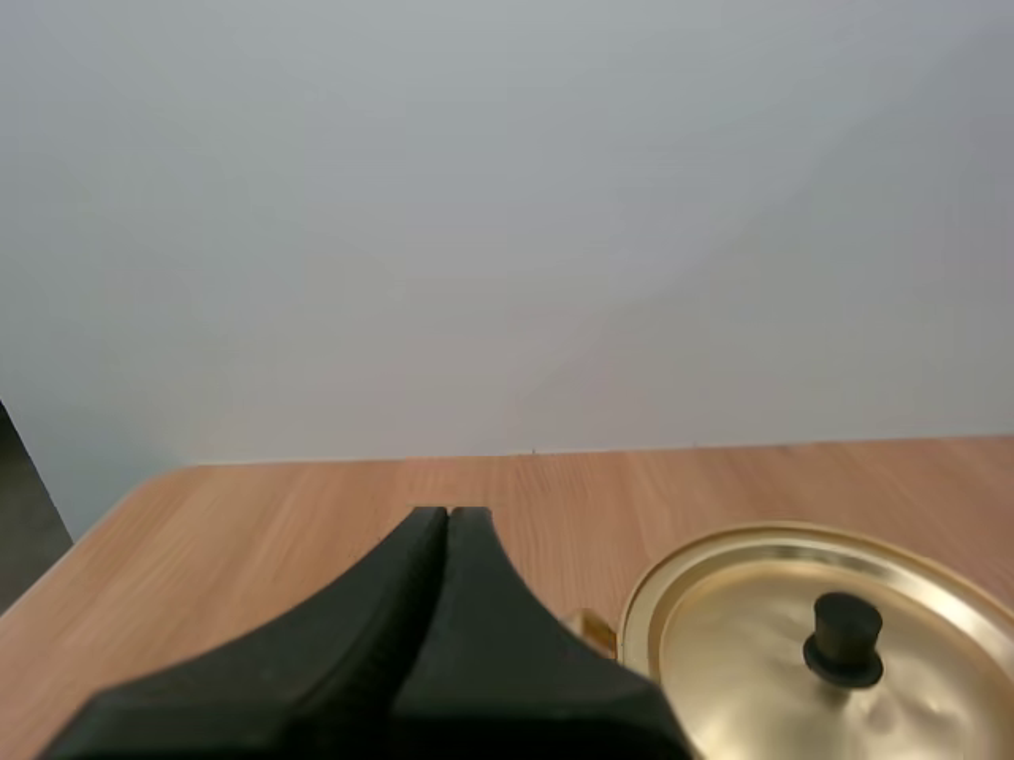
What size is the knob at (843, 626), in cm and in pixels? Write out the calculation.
True span ≈ 3.3 cm
Edges: (843, 592), (843, 686)
Span in the image = 686 − 592 = 94 px
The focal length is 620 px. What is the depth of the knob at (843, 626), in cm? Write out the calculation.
Distance = focal length × true span / span in the image = 620 × 3.3 / 94 = 21.8 cm
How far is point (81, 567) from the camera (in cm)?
42.5
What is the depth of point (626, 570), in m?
0.40
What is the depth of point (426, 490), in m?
0.49
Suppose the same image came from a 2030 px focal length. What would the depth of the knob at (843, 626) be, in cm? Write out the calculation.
Distance = focal length × true span / span in the image = 2030 × 3.3 / 94 = 71.3 cm
